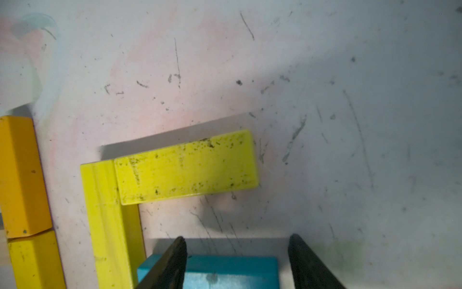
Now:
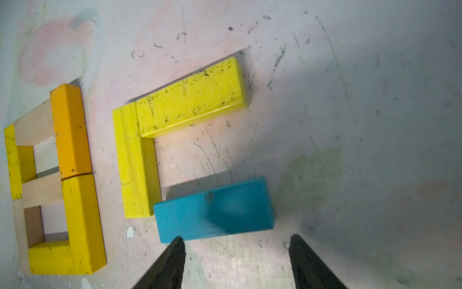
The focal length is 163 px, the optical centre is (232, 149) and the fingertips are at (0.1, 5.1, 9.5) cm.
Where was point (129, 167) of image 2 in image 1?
[106, 240]
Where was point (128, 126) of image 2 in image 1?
[103, 189]
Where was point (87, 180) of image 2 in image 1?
[45, 240]
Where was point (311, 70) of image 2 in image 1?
[335, 151]
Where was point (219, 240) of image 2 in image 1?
out of view
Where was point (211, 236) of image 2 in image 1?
out of view
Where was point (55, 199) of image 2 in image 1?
[0, 263]
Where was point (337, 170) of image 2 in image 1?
[357, 264]
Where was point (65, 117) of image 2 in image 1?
[10, 161]
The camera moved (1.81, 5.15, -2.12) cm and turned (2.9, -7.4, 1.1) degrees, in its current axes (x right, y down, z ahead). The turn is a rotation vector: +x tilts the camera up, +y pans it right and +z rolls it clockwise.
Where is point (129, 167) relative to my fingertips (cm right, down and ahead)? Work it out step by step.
Same point in image 1: (106, 240)
Lens distortion: small
Without the rotation = (106, 240) rotated by (-2.9, 7.4, -1.1) degrees = (135, 245)
Shift in y = 245 - 167 = 78 px
Pixels from centre = 245 - 149 = 96 px
Depth = (focal length * move down - pixels from centre * move ahead) / shift = (163 * 5.15 - 96 * (-2.12)) / 78 = (839.45 - (-203.52)) / 78 = 1042.97 / 78 = 13.4 cm
Right of the camera = (x - centre x) * depth / focal length = (129 - 232) * 13.4 / 163 = -8.5 cm
Down from the camera = (y - centre y) * depth / focal length = (167 - 149) * 13.4 / 163 = 1.5 cm
Offset = (right, down, depth) - fingertips = (-8.5, 1.5, 13.4) - (0.1, 5.1, 9.5) = (-8.6, -3.6, 3.9) cm
Would closing now pinch that exact spot? no
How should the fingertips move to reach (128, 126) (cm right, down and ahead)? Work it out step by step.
Same point in image 1: (103, 189)
Lens distortion: small
Without the rotation = (103, 189) rotated by (-2.9, 7.4, -1.1) degrees = (134, 196)
Shift in y = 196 - 126 = 70 px
Pixels from centre = 196 - 149 = 47 px
Depth = (focal length * move down - pixels from centre * move ahead) / shift = (163 * 5.15 - 47 * (-2.12)) / 70 = (839.45 - (-99.64)) / 70 = 939.09 / 70 = 13.4 cm
Right of the camera = (x - centre x) * depth / focal length = (128 - 232) * 13.4 / 163 = -8.5 cm
Down from the camera = (y - centre y) * depth / focal length = (126 - 149) * 13.4 / 163 = -1.9 cm
Offset = (right, down, depth) - fingertips = (-8.5, -1.9, 13.4) - (0.1, 5.1, 9.5) = (-8.6, -7.0, 3.9) cm
Would closing now pinch that exact spot? no
